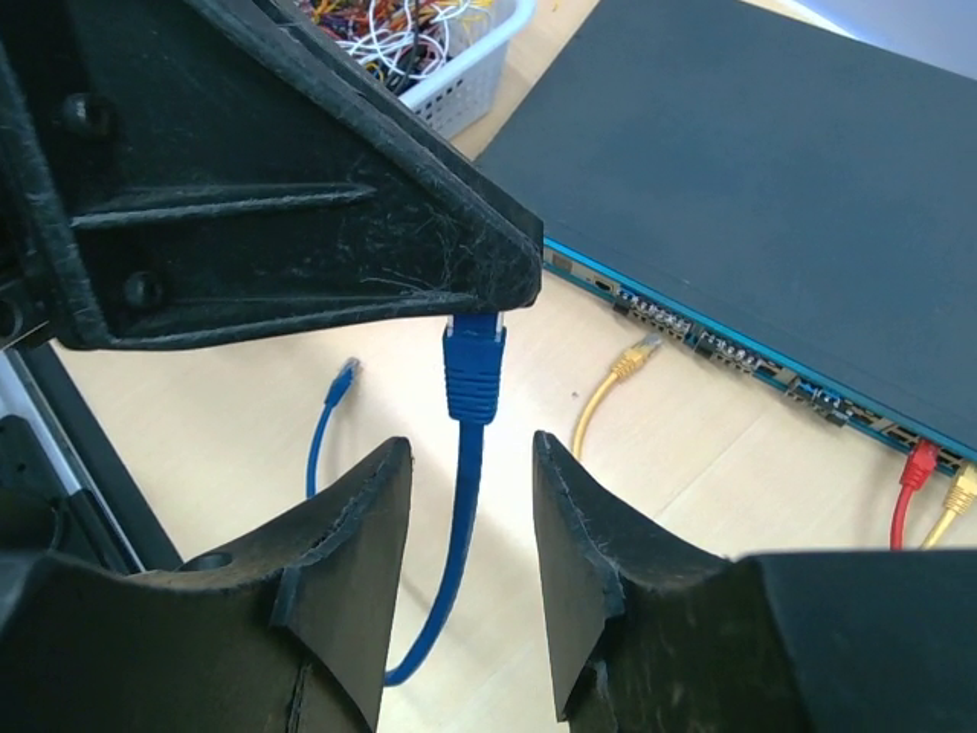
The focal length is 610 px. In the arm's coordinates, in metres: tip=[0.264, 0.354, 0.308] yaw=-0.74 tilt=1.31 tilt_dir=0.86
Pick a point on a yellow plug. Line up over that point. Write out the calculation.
Yellow plug: at (951, 510)
Where the gripper would land: (470, 448)
Gap right in the image ≈ 0.266 m
Gap up in the image ≈ 0.030 m, after correcting for the viewing angle (in raw pixels, the point is below the landing spot)
Image right, in the arm's axes = (cos(yaw), sin(yaw)) = (cos(-0.74), sin(-0.74)) = (0.738, -0.674)
Image up, in the arm's axes = (-sin(yaw), cos(yaw)) = (0.674, 0.738)
Move = gap right × image right + gap up × image up = 0.266 × (0.738, -0.674) + 0.030 × (0.674, 0.738) = (0.217, -0.157) m
Goal = tip + move = (0.264, 0.354) + (0.217, -0.157) = (0.481, 0.197) m
Length of the move = √(0.217² + (-0.157)²) = 0.268 m
Lined up before moving (within 0.02 m)? 0.268 ≥ 0.02, so no
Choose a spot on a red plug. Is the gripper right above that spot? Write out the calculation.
Red plug: at (921, 464)
Where the gripper would land: (470, 448)
Gap right in the image ≈ 0.252 m
Gap up in the image ≈ 0.058 m, after correcting for the viewing angle (in raw pixels, the point is below the landing spot)
Image right, in the arm's axes = (cos(yaw), sin(yaw)) = (cos(-0.74), sin(-0.74)) = (0.738, -0.674)
Image up, in the arm's axes = (-sin(yaw), cos(yaw)) = (0.674, 0.738)
Move = gap right × image right + gap up × image up = 0.252 × (0.738, -0.674) + 0.058 × (0.674, 0.738) = (0.225, -0.127) m
Goal = tip + move = (0.264, 0.354) + (0.225, -0.127) = (0.489, 0.227) m
Length of the move = √(0.225² + (-0.127)²) = 0.258 m
Lined up (within 0.02 m)? 0.258 ≥ 0.02, so no
